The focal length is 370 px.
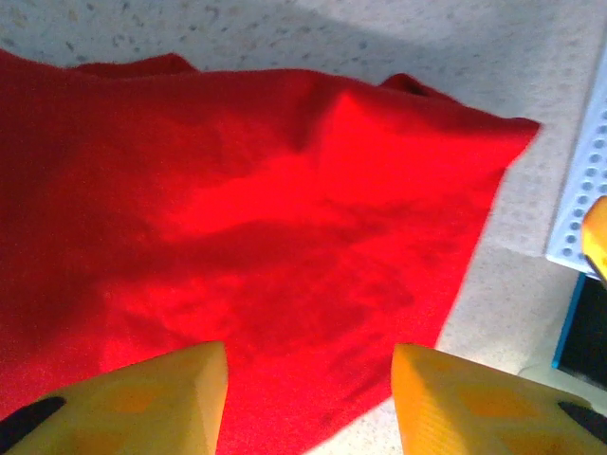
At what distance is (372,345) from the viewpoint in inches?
8.42

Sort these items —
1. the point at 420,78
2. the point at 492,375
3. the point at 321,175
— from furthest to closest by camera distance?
the point at 420,78 > the point at 321,175 > the point at 492,375

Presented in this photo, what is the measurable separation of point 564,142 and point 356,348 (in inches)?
13.42

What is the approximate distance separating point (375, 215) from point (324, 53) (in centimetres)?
8.3

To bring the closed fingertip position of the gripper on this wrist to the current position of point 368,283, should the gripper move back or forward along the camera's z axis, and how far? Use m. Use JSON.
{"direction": "forward", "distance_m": 0.104}

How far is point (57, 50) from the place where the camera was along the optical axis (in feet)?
0.39

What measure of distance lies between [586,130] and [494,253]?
179 millimetres

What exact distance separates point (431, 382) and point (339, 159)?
0.10 meters

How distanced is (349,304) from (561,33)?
317mm

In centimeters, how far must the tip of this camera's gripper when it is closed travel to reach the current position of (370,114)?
9.9

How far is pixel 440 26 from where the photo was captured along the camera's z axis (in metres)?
0.22

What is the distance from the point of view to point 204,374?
7.6 cm

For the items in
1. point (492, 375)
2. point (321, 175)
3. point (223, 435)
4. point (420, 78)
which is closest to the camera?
point (492, 375)

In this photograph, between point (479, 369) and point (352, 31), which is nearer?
point (479, 369)

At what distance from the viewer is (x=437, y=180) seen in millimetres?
191

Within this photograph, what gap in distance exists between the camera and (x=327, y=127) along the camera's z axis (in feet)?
0.46

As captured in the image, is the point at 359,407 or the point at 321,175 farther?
the point at 359,407

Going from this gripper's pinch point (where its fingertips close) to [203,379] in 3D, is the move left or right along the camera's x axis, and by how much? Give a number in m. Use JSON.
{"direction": "left", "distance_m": 0.022}

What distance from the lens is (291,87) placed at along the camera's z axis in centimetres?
12.8

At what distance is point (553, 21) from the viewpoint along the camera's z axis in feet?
1.00

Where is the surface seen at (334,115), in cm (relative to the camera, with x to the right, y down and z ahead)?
(1.2, -4.2, 13.8)

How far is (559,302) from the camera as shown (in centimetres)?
51.1

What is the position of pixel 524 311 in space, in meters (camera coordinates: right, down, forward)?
(0.262, 0.100, 0.434)

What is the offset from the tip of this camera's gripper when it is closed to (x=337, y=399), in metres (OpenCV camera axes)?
(0.018, 0.065, 0.117)

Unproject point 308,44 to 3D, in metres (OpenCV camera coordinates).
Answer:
(0.002, -0.086, 0.173)

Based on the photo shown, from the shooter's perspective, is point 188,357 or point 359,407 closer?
point 188,357

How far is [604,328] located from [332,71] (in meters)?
0.60
